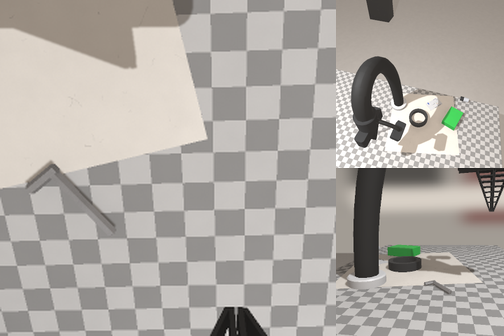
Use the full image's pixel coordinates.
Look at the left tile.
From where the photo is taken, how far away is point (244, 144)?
27.6 cm

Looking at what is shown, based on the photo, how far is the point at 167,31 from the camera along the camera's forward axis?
25.4cm

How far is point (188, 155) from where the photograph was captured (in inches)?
11.13

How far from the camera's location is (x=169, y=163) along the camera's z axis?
0.939 ft

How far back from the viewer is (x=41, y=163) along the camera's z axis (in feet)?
0.965

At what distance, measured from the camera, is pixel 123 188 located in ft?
0.972

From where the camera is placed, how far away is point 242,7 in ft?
0.803

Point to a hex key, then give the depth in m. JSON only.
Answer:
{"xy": [71, 193], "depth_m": 0.292}
